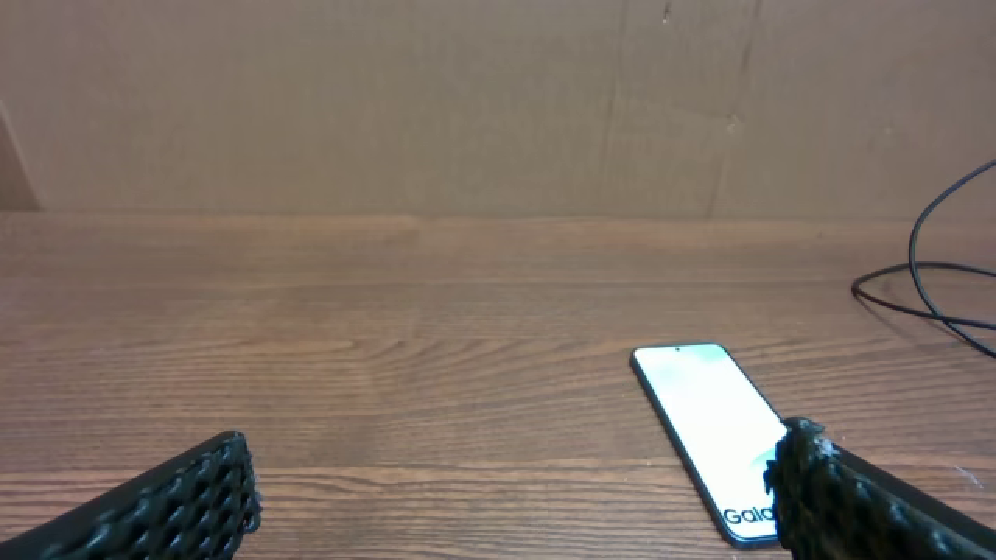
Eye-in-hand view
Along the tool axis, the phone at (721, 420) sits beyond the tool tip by 0.182 m.
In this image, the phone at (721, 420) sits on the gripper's right.
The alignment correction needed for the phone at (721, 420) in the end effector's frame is 0.144 m right and 0.152 m down.
